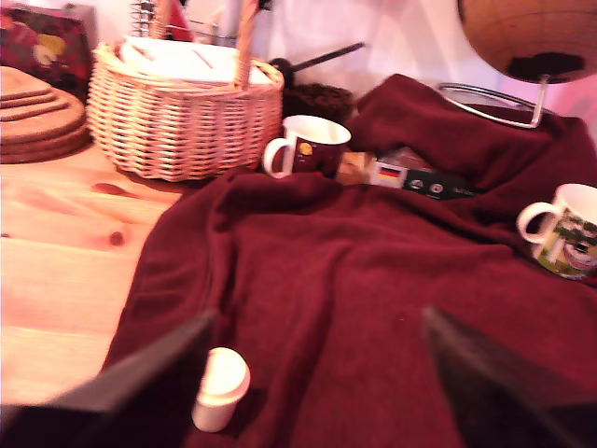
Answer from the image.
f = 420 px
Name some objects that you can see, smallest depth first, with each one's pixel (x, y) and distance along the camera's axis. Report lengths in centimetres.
- dark red cloth: [322, 286]; 37.8 cm
- wicker basket: [148, 126]; 43.6 cm
- mug: [565, 245]; 46.3 cm
- white paper: [190, 62]; 46.8 cm
- brown globe: [526, 40]; 47.3 cm
- round wooden board: [18, 113]; 47.5 cm
- round wooden board: [51, 124]; 48.4 cm
- mug: [310, 143]; 48.7 cm
- round wooden board: [65, 144]; 49.0 cm
- round wooden board: [16, 84]; 51.2 cm
- round wooden board: [40, 99]; 51.3 cm
- floral box: [51, 46]; 59.0 cm
- black stick: [350, 49]; 69.1 cm

